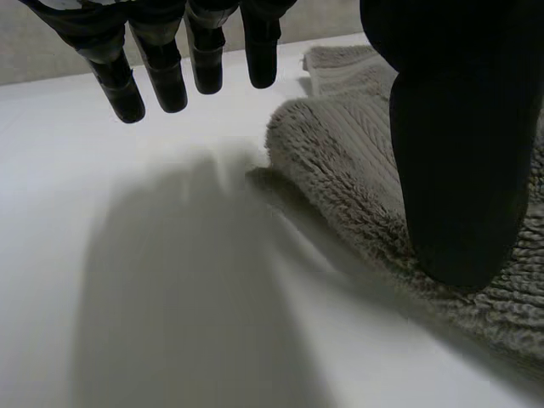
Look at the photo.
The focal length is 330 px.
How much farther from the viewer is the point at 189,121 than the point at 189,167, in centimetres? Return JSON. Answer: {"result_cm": 7.3}
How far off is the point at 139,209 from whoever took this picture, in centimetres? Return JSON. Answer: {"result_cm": 32.6}
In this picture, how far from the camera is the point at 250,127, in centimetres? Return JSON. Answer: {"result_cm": 42.7}
